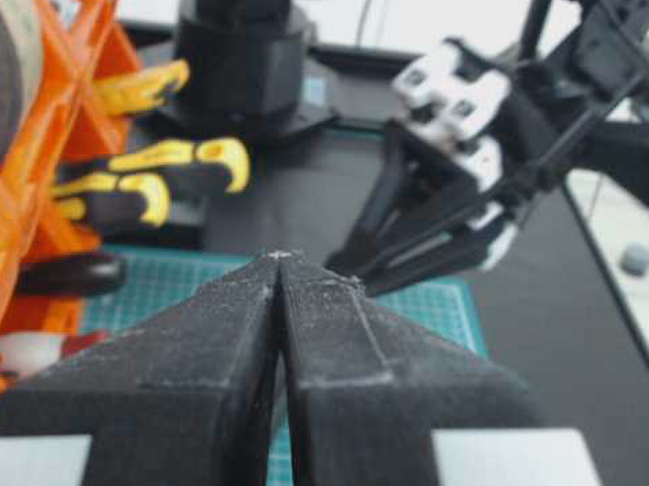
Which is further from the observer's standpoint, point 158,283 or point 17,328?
point 158,283

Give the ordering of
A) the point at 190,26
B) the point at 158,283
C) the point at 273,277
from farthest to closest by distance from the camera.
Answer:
1. the point at 190,26
2. the point at 158,283
3. the point at 273,277

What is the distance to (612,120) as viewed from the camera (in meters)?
0.414

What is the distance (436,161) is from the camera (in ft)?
1.272

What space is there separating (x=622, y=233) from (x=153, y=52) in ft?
4.981

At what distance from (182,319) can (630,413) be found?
0.521 m

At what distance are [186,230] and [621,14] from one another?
340 mm

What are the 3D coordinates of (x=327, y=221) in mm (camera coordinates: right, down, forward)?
(3, -17, 674)

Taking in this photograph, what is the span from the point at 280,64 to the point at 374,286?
1.239 ft

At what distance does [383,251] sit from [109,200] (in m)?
0.126

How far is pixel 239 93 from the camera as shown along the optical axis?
724mm

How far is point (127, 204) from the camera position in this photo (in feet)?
1.286

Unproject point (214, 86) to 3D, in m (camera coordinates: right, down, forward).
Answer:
(-0.092, -0.131, 0.721)

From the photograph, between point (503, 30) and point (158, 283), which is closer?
point (158, 283)

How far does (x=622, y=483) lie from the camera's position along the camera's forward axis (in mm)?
505

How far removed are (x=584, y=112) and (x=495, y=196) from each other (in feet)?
0.185

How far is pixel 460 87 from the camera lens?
37.4 centimetres

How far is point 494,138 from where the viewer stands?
38.7 cm

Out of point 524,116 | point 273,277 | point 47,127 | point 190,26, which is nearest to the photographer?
point 273,277

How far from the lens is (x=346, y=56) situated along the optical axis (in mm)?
921

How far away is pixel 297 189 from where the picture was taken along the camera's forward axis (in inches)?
27.70

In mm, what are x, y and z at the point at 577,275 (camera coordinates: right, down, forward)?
(193, 25, 668)

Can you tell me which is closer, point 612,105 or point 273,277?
point 273,277
